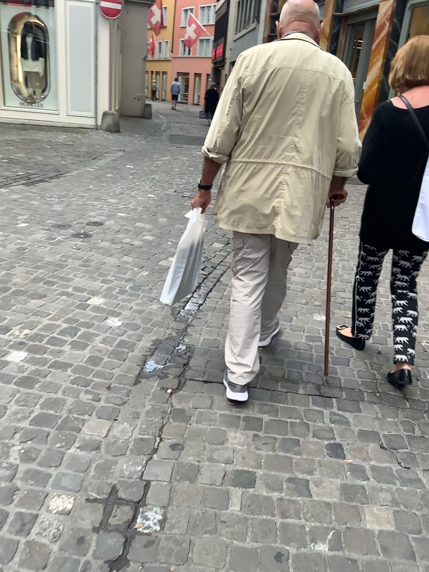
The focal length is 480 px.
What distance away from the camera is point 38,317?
8.80 feet

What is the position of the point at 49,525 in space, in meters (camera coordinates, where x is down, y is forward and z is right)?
(0.76, 1.48, -0.51)

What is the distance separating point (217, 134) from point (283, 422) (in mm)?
1218

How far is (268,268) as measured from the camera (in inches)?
82.9

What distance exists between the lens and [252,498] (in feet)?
5.31

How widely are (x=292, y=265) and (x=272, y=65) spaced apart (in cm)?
222

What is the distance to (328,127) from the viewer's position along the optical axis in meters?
1.90

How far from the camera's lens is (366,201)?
216 cm

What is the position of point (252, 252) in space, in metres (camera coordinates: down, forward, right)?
(-0.12, 2.08, 0.17)

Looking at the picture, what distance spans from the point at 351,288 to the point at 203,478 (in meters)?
1.32

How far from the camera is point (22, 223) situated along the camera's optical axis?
14.0 feet

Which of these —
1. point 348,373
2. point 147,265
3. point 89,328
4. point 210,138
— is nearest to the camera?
point 210,138

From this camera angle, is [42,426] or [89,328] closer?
[42,426]

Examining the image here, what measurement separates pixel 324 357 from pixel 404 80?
4.49 feet

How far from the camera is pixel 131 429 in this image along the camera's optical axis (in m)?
1.91

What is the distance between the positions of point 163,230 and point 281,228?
2.71 m

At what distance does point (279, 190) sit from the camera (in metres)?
1.89

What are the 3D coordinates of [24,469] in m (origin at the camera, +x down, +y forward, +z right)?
(0.66, 1.67, -0.66)

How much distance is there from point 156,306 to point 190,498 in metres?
1.52

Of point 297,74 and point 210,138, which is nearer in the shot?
point 297,74

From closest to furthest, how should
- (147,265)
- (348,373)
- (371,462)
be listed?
(371,462)
(348,373)
(147,265)

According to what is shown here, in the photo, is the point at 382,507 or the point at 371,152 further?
the point at 371,152

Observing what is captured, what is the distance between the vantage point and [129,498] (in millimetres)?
1602
